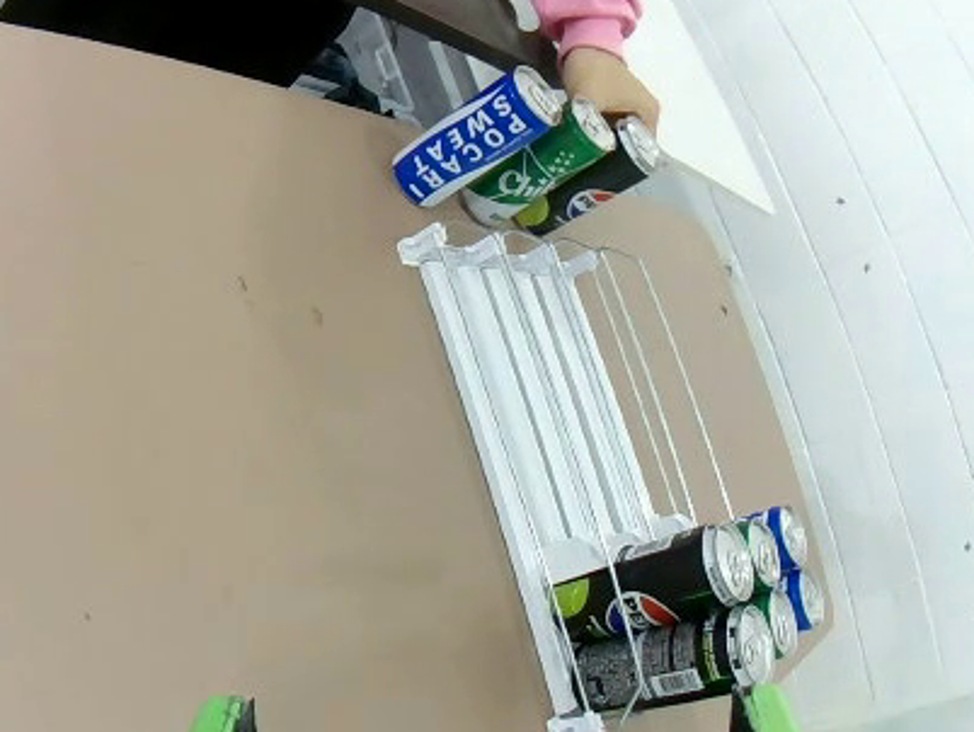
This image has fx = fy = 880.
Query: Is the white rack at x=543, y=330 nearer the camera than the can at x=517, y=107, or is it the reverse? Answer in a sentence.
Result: Comparing the white rack at x=543, y=330 and the can at x=517, y=107, the smaller distance from the camera belongs to the can.
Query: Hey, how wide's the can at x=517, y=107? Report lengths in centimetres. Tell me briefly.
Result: The width of the can at x=517, y=107 is 5 centimetres.
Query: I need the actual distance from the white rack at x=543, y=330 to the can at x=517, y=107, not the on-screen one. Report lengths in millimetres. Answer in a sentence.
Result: The straight-line distance between the white rack at x=543, y=330 and the can at x=517, y=107 is 203 millimetres.
